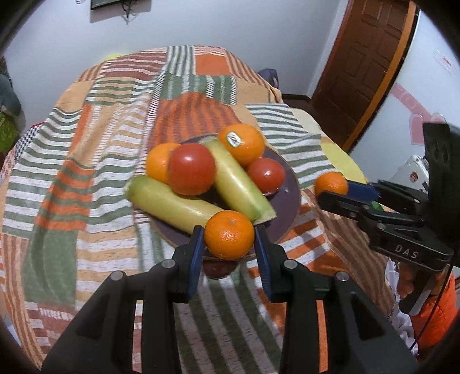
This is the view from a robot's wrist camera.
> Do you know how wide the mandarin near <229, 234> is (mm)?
32 mm
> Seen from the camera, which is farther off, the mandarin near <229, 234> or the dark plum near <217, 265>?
The dark plum
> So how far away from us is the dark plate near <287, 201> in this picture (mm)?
209 mm
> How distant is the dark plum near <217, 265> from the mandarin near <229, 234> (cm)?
6.5 cm
